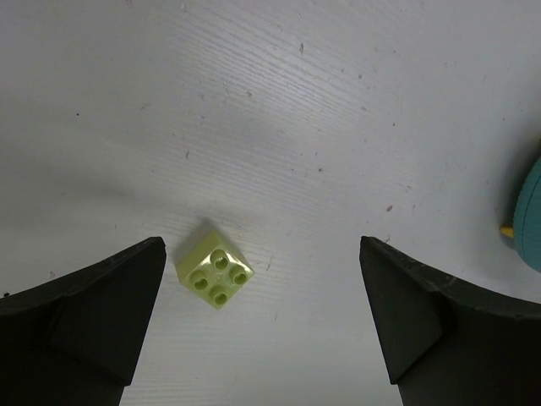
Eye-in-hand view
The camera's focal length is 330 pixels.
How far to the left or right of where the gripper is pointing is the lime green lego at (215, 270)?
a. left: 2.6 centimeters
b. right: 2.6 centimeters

a

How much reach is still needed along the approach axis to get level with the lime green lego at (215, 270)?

0.8 centimeters

